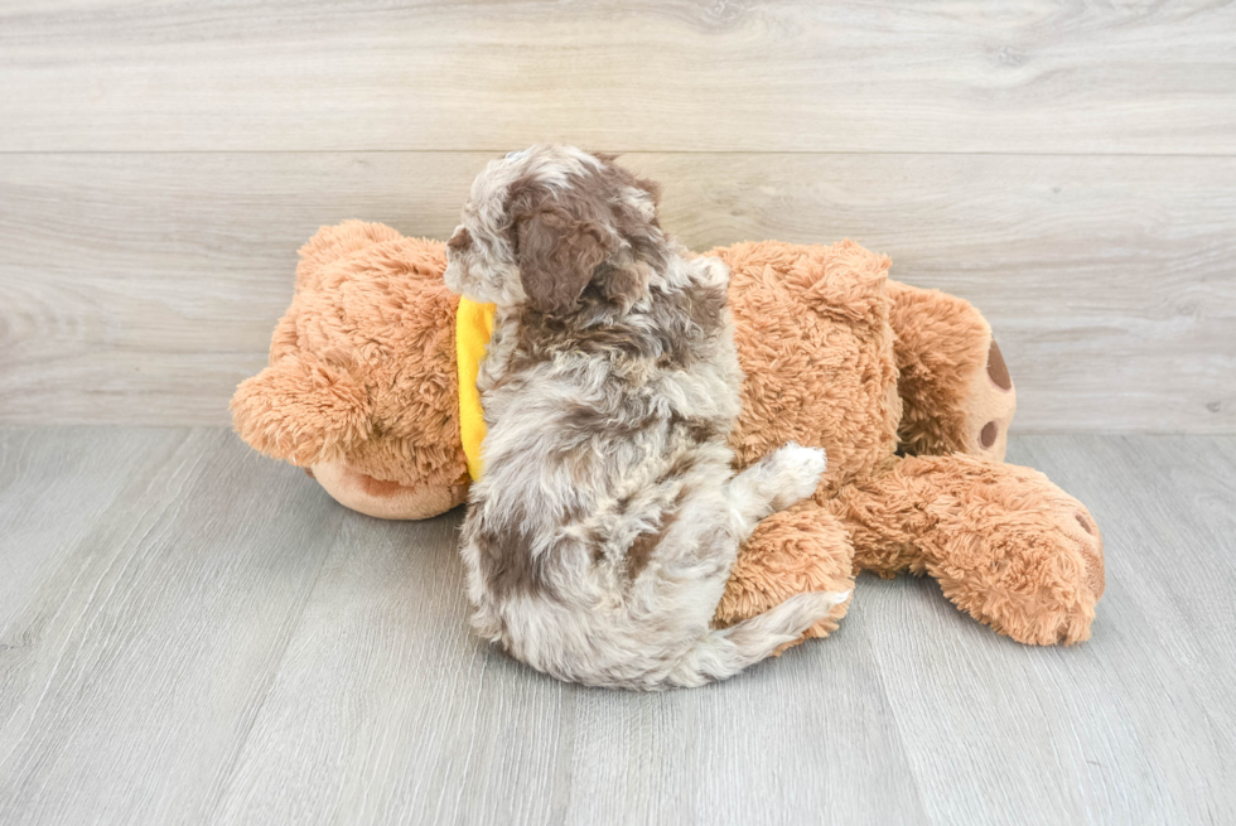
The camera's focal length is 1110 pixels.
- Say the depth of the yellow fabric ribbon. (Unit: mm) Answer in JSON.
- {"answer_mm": 583}
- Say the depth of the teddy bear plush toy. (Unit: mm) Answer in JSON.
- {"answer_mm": 606}
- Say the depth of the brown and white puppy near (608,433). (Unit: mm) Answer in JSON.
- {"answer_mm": 545}
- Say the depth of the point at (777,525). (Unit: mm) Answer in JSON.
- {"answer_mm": 587}
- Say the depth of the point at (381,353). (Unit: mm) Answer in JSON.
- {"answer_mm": 602}
